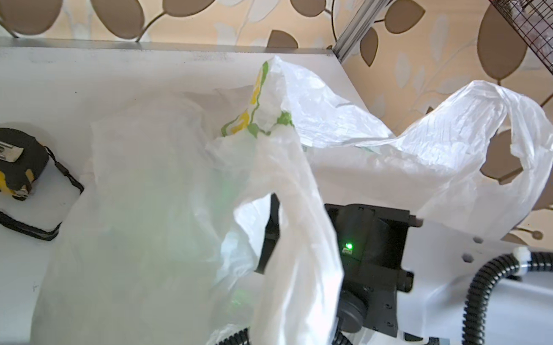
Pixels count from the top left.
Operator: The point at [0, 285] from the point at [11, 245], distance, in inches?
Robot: around 1.5 in
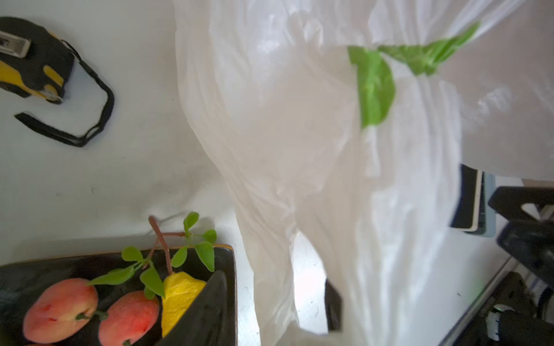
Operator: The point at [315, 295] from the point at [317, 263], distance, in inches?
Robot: around 1.4 in
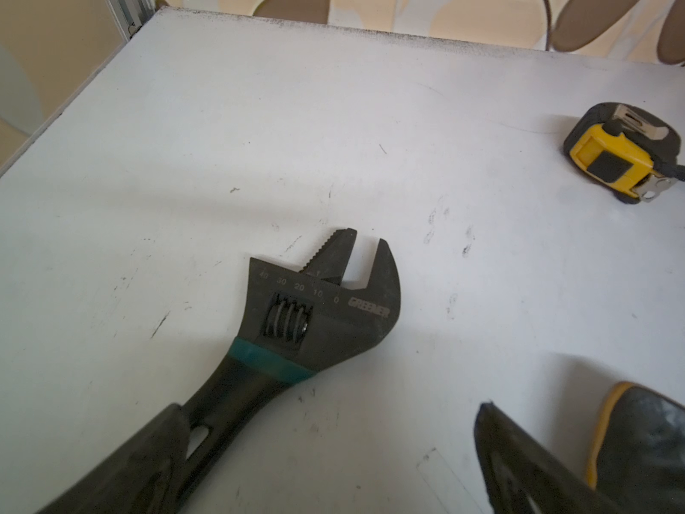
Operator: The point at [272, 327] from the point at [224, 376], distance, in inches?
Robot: around 1.1 in
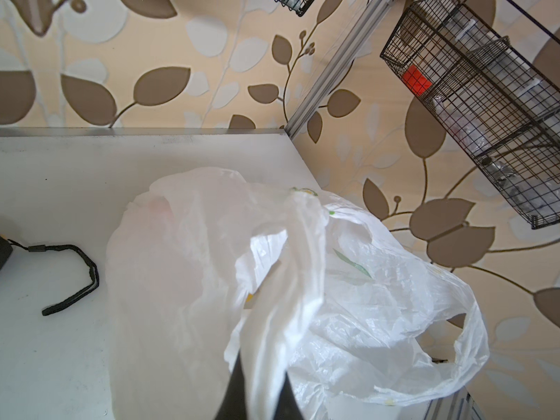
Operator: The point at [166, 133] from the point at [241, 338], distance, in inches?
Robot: around 20.6 in
